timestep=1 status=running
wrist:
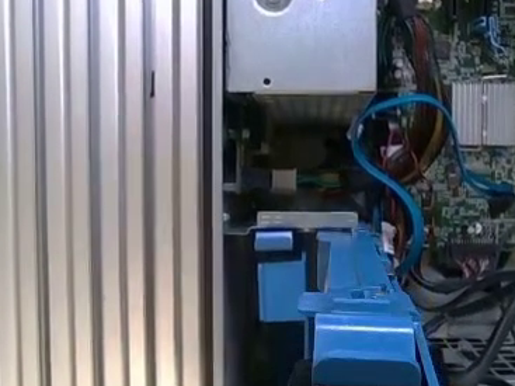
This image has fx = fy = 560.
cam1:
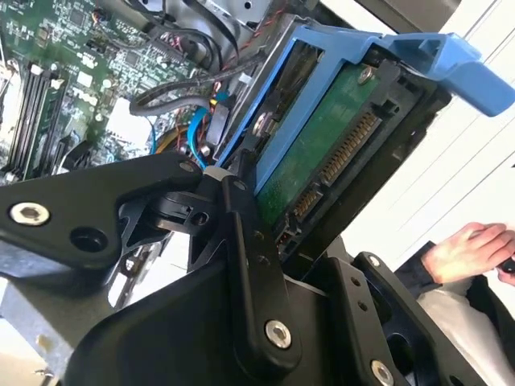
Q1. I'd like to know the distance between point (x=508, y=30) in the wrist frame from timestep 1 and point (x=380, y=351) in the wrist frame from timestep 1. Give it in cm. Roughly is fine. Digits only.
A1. 32

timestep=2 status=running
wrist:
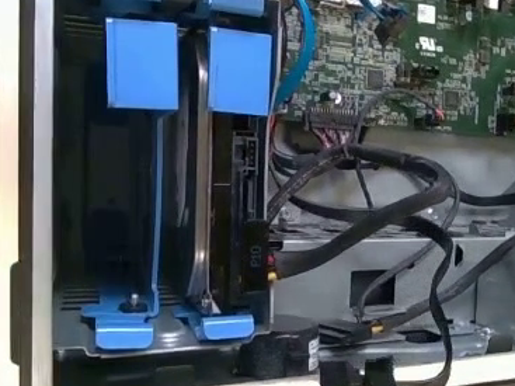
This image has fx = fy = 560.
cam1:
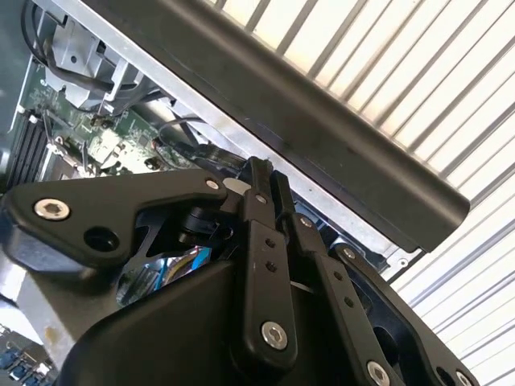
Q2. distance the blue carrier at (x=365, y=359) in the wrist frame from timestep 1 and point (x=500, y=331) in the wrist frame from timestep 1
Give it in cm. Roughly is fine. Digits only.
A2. 12

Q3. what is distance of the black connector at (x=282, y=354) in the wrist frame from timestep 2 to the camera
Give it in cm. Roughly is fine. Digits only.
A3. 20

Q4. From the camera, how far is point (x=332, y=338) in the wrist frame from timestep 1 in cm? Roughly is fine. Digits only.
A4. 11

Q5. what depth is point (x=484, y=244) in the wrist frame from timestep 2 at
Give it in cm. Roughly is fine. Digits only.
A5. 27

